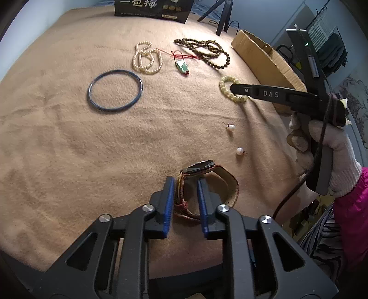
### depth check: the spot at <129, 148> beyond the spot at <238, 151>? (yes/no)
no

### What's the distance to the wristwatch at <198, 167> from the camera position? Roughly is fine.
12 cm

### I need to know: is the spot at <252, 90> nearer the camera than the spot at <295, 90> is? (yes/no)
no

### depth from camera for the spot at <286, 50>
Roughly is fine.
137 cm

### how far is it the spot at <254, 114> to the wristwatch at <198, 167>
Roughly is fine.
15 cm

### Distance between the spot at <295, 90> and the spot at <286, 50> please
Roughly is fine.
238 cm

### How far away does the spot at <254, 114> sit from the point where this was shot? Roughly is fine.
21 cm

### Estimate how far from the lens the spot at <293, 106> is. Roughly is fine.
11 cm

